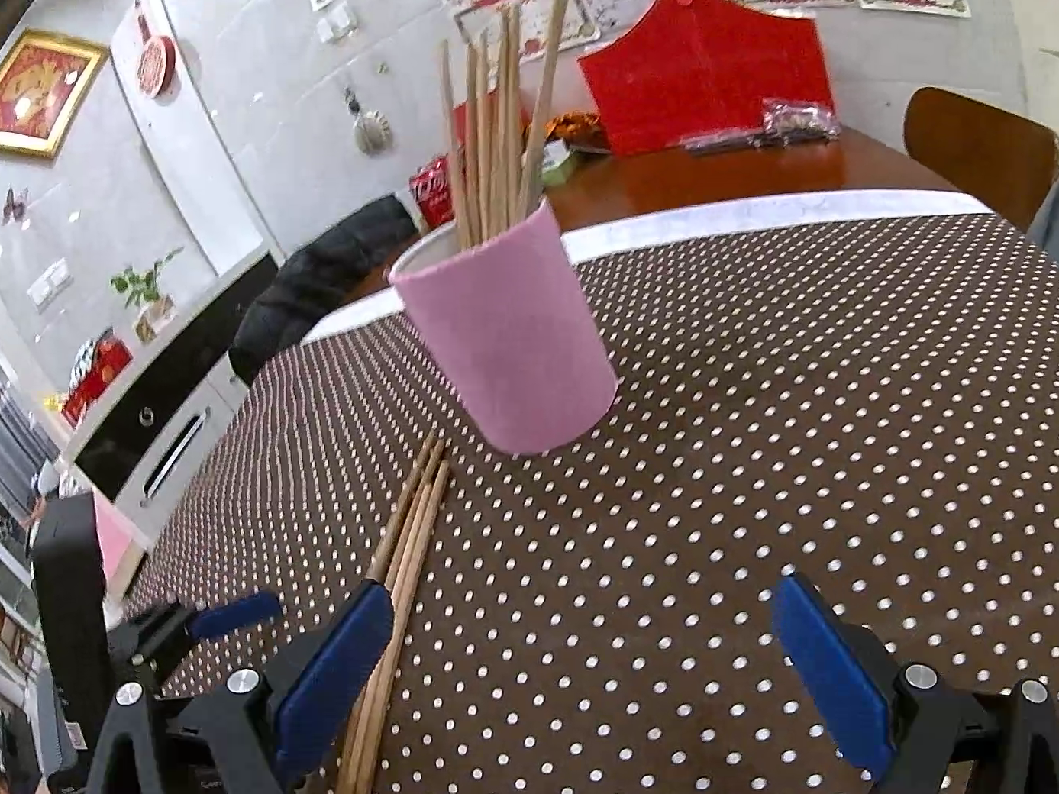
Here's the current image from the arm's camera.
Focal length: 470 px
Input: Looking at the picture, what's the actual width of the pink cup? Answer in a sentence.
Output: My estimate is 7.6 cm.
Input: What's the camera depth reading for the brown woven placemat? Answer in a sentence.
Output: The depth is 17.7 cm.
